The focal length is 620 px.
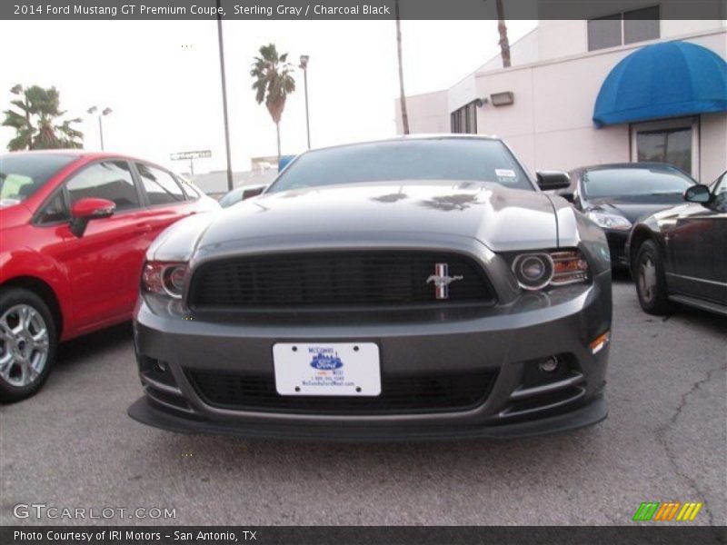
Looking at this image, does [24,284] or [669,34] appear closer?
[24,284]

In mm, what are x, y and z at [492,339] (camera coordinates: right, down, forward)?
(415, 216, 2014)

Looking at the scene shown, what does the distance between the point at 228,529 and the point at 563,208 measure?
5.89 feet

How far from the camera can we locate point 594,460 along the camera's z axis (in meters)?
2.42

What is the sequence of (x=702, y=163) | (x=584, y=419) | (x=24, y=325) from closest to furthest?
(x=584, y=419) → (x=24, y=325) → (x=702, y=163)

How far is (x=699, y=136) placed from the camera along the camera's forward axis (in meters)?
14.0

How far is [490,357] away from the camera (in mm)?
2020

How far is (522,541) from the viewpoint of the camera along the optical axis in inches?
75.3

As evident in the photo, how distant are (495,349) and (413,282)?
36 cm

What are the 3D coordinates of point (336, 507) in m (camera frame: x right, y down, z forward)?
(-0.09, 0.81, 2.14)

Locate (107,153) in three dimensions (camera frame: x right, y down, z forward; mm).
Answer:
(-1832, -849, 4469)

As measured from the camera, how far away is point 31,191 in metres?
3.72

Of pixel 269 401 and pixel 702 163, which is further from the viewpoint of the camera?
pixel 702 163

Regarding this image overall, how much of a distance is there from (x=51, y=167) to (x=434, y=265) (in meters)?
2.99

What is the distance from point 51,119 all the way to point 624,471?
3501cm

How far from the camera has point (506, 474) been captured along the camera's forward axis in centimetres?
232

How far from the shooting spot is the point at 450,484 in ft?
7.41

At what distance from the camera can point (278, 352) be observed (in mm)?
2100

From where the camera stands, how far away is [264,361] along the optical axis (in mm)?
2115

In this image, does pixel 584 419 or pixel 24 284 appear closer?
pixel 584 419

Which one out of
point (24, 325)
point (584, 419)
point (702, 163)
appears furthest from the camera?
point (702, 163)

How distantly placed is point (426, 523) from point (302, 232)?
1076 millimetres

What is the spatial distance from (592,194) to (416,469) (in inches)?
226
